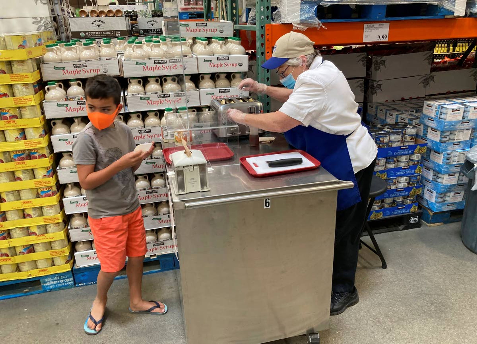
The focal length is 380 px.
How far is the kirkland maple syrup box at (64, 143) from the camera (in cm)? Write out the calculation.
Opposite edges: (50, 136), (78, 133)
Physical size ≈ 18.4 cm
Size in the image = √((78 - 50)² + (136 - 133)²) = 28 px
Distance from the camera = focal length × physical size / size in the image = 380 × 18.4 / 28 = 249.7 cm
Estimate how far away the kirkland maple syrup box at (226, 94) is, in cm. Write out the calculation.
Opposite edges: (199, 97), (249, 94)
Physical size ≈ 33.9 cm
Size in the image = √((249 - 199)² + (97 - 94)²) = 50 px
Distance from the camera = focal length × physical size / size in the image = 380 × 33.9 / 50 = 257.6 cm
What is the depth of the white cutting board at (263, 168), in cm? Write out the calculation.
Opposite edges: (244, 167), (316, 158)
Physical size ≈ 37.2 cm
Size in the image = √((316 - 244)² + (167 - 158)²) = 73 px
Distance from the camera = focal length × physical size / size in the image = 380 × 37.2 / 73 = 193.6 cm
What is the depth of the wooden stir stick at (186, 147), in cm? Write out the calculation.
Opposite edges: (181, 138), (191, 156)
Physical size ≈ 9.3 cm
Size in the image = √((191 - 181)² + (156 - 138)²) = 21 px
Distance from the camera = focal length × physical size / size in the image = 380 × 9.3 / 21 = 168.3 cm
